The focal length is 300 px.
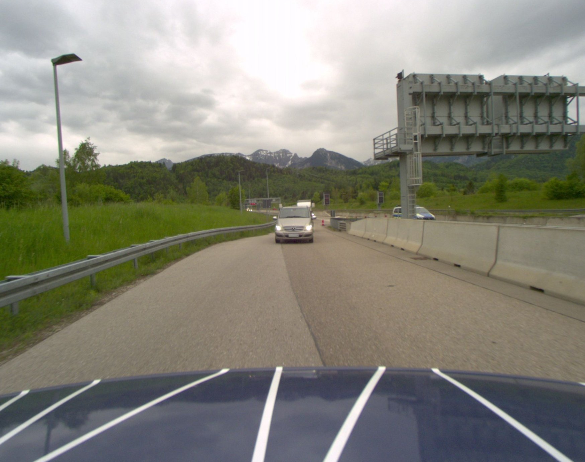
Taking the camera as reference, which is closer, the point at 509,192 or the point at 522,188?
the point at 509,192

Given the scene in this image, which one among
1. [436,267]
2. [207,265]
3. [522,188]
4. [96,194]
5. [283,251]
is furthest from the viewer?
[522,188]

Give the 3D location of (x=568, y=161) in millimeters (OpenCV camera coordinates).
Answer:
(43595, -11088, 49767)

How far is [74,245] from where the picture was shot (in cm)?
962

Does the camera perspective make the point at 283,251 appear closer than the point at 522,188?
Yes

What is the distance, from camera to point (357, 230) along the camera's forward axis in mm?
19283

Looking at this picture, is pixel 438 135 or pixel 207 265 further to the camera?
pixel 438 135

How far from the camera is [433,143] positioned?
1881 centimetres

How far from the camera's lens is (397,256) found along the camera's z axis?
36.3ft

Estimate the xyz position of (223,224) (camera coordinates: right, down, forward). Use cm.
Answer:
(-551, -54, 2372)

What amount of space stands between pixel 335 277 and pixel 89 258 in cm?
696

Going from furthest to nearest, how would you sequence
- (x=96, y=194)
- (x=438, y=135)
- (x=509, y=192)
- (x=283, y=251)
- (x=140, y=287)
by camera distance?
(x=509, y=192), (x=96, y=194), (x=438, y=135), (x=283, y=251), (x=140, y=287)

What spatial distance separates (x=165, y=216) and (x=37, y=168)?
1981 inches

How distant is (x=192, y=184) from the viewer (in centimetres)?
7305

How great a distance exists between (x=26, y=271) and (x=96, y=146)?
4587cm

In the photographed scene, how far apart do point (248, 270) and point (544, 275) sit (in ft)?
21.4

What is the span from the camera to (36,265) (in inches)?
271

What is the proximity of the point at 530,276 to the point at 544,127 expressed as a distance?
1904 centimetres

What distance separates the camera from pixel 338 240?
16.8m

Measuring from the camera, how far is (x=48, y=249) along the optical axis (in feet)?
26.3

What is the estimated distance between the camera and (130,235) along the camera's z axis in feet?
43.0

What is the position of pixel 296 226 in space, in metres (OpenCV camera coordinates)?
(0.12, -0.22, 14.61)

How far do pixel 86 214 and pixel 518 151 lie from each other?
85.4ft
